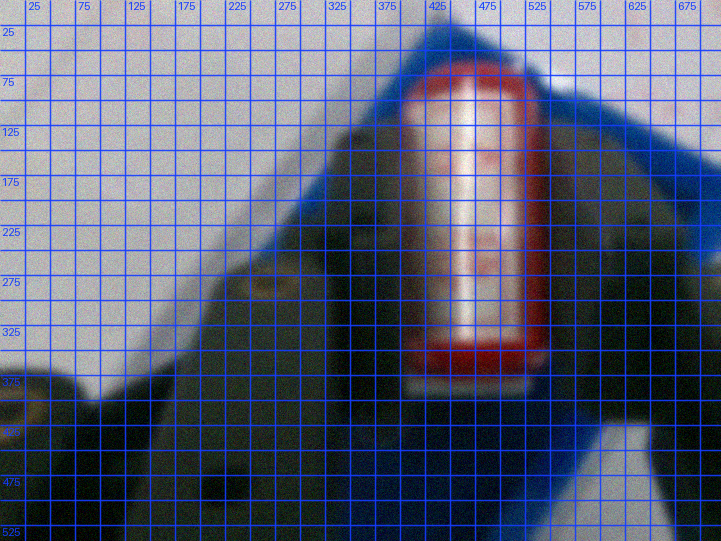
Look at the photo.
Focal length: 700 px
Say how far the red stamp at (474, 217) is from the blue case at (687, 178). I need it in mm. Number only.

69

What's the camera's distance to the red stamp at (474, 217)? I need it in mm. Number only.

103

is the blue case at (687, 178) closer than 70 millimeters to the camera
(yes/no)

No

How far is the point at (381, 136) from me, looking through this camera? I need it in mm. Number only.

109

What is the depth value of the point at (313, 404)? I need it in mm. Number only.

63

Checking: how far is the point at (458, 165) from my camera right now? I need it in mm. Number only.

105

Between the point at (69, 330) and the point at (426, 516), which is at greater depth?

point at (69, 330)

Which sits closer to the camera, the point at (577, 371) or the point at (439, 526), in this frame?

point at (577, 371)

